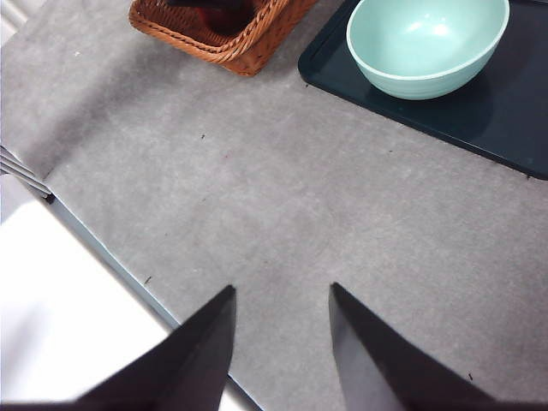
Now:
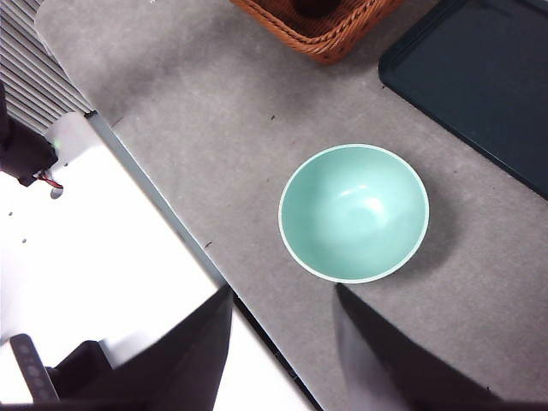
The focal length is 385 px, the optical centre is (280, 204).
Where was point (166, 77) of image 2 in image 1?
[94, 120]
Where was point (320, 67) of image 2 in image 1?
[244, 79]
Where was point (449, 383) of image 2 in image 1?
on the gripper
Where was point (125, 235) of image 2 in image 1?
[60, 288]
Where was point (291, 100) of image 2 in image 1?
[219, 116]
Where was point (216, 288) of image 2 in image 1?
[160, 327]
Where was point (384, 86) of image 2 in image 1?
[307, 85]
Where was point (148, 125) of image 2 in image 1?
[79, 170]
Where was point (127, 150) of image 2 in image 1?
[59, 200]
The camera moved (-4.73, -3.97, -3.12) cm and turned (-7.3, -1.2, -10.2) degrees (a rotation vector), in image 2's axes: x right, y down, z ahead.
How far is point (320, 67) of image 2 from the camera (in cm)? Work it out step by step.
In image 1: (244, 79)
Lens distortion: small
Without the rotation = (244, 79) rotated by (7.3, 1.2, 10.2) degrees = (279, 19)
Shift in y = 19 - 67 = -48 px
Pixels from centre = 19 - 204 = -185 px
Depth = (focal length * move down - pixels from centre * move ahead) / shift = (385 * (-3.97) - (-185) * (-3.12)) / (-48) = (-1528.45 - 577.2) / (-48) = -2105.65 / (-48) = 43.9 cm
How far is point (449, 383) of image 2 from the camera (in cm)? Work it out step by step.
In image 1: it moves with the camera, so can't triangulate
Depth by eye ~ 7.0 cm
